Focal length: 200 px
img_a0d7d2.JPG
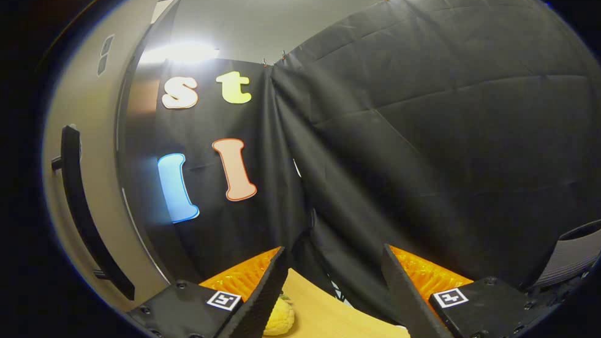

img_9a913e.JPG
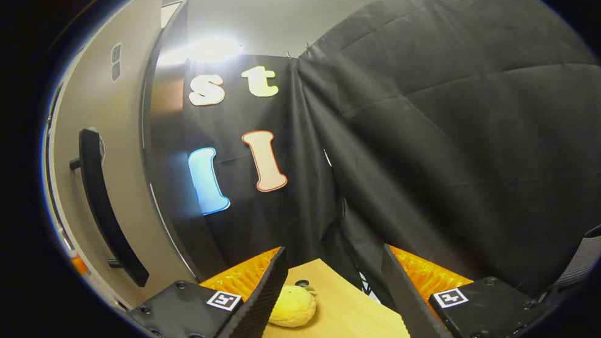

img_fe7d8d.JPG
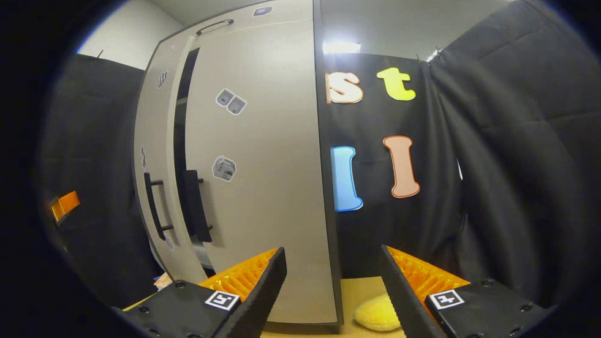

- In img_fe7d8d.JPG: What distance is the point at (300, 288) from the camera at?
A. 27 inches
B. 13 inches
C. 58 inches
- B
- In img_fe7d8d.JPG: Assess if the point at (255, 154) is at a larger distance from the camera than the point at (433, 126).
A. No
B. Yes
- A
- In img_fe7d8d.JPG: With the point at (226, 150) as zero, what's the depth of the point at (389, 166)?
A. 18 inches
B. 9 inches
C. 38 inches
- A
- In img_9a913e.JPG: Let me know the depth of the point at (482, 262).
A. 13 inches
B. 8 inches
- A
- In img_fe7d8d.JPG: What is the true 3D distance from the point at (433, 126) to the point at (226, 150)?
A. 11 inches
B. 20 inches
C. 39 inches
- C
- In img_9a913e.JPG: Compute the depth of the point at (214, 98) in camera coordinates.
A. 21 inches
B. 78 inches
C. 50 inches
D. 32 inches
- D
